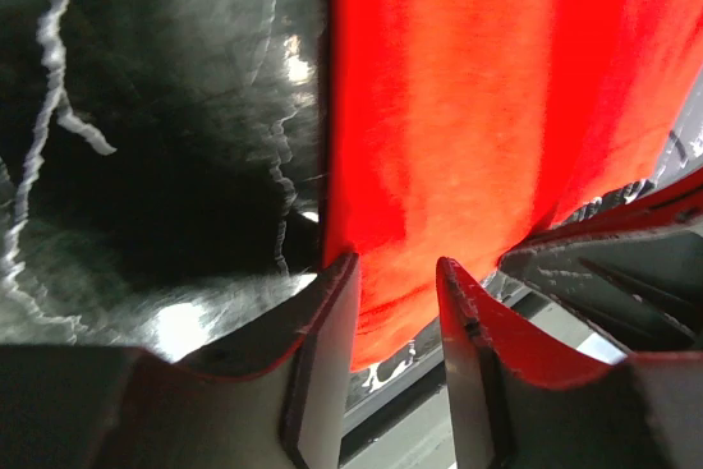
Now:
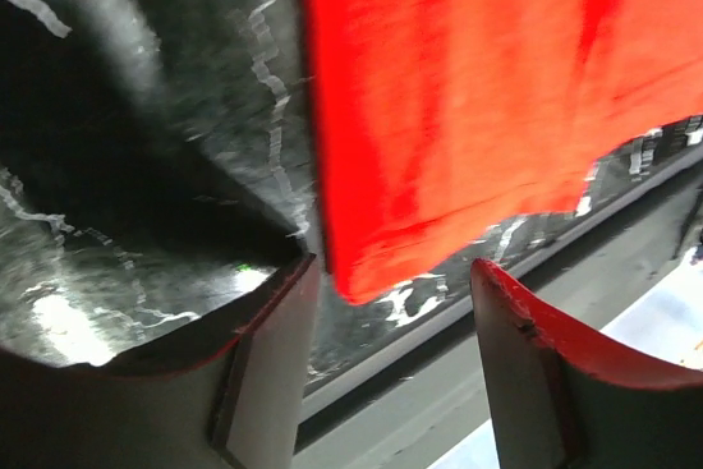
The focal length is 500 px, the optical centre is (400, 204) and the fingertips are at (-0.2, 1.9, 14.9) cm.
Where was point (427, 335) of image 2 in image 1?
[396, 392]
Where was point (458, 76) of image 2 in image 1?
[443, 163]
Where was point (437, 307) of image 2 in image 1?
[405, 369]
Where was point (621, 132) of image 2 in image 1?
[574, 202]
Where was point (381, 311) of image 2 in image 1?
[357, 377]
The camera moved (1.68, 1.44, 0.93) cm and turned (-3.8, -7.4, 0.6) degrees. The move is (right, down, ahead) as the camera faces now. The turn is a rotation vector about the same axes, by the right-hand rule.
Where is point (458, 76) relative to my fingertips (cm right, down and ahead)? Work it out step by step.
In image 1: (443, 163)
Lens distortion: small
Corrected for the turn = (443, 163) rotated by (3.8, 7.4, -0.6) degrees = (509, 127)
Shift in x = 509 - 458 = 51 px
Pixels from centre = 509 - 400 = 109 px
Depth = (focal length × move right - pixels from centre × move ahead) / shift = (500 × 1.68 - 109 × 0.93) / 51 = (840 - 101.37) / 51 = 738.63 / 51 = 14.5 cm
Right of the camera = (x - centre x) × depth / focal length = (458 - 400) × 14.5 / 500 = 1.7 cm
Down from the camera = (y - centre y) × depth / focal length = (76 - 204) × 14.5 / 500 = -3.7 cm
From the fingertips = (right, down, depth) - fingertips = (1.7, -3.7, 14.5) - (-0.2, 1.9, 14.9) = (1.9, -5.6, -0.4) cm
Would closing now pinch that exact spot? no
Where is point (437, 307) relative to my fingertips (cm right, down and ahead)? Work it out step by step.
In image 1: (405, 369)
Lens distortion: small
Corrected for the turn = (405, 369) rotated by (3.8, 7.4, -0.6) degrees = (471, 334)
Shift in x = 471 - 437 = 34 px
Pixels from centre = 471 - 400 = 71 px
Depth = (focal length × move right - pixels from centre × move ahead) / shift = (500 × 1.68 - 71 × 0.93) / 34 = (840 - 66.03) / 34 = 773.97 / 34 = 22.8 cm
Right of the camera = (x - centre x) × depth / focal length = (437 - 400) × 22.8 / 500 = 1.7 cm
Down from the camera = (y - centre y) × depth / focal length = (307 - 204) × 22.8 / 500 = 4.7 cm
From the fingertips = (right, down, depth) - fingertips = (1.7, 4.7, 22.8) - (-0.2, 1.9, 14.9) = (1.9, 2.8, 7.9) cm
Would closing now pinch that exact spot? no
